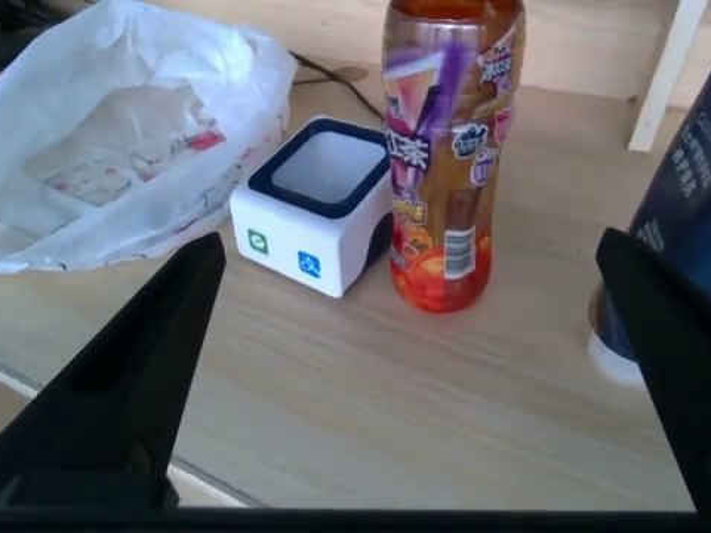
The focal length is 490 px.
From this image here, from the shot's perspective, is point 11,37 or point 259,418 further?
point 11,37

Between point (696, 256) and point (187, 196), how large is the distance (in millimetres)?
337

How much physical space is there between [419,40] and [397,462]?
201mm

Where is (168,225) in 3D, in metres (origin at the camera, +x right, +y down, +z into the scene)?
(-0.141, -0.031, 0.376)

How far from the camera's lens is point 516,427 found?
0.845ft

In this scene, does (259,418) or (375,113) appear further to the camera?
(375,113)

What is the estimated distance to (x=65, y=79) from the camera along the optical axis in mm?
489

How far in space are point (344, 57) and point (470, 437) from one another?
20.19 inches

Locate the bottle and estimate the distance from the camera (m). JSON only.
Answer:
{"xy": [446, 162], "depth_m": 0.234}

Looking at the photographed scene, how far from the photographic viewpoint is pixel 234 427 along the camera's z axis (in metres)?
0.274

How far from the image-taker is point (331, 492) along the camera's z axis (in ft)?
0.798

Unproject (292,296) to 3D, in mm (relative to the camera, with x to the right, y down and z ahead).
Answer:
(-43, 21, 337)

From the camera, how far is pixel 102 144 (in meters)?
0.512

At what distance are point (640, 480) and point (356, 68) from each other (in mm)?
536

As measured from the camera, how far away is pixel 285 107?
0.457 metres

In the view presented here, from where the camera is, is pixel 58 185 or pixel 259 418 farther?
pixel 58 185

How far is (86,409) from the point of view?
0.073 meters

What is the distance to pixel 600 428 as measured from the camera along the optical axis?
25.3 cm
